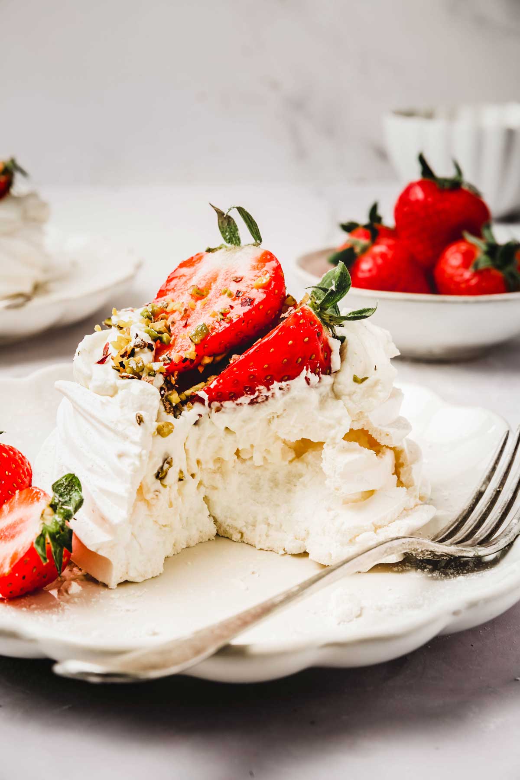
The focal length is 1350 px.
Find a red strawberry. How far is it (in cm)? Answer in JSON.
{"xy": [289, 343], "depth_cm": 31.8}
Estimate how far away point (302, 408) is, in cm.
32.3
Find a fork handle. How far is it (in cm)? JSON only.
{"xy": [235, 624], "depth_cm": 26.2}
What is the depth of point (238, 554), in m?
0.327
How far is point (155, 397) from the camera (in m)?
0.314
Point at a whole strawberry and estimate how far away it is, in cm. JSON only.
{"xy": [437, 214], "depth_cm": 49.5}
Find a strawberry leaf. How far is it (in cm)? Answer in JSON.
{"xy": [59, 519], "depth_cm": 29.2}
